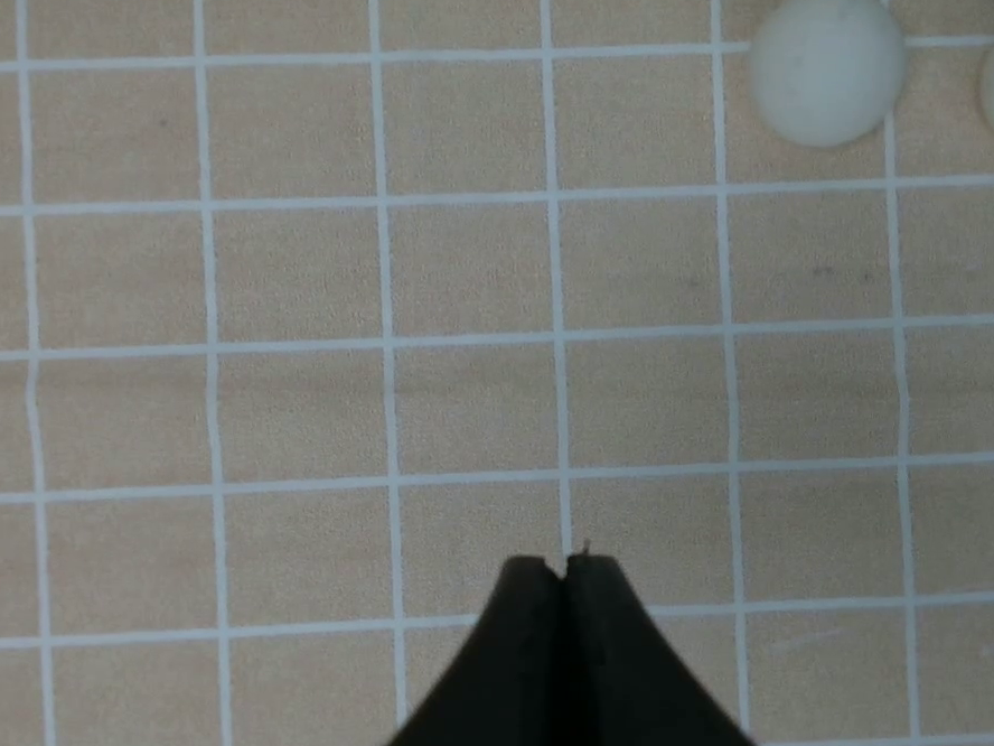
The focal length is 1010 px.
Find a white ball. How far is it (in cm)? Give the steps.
Location: (830, 50)
Opposite edges: (750, 66), (905, 66)
Span in pixels = 905 - 750 = 155 px
Real span ~ 3.8 cm
Depth = focal length * real span / span in pixels = 1010 * 3.8 / 155 = 24.8 cm
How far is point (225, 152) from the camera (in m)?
0.278
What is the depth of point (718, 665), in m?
0.283
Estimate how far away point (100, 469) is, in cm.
27.6
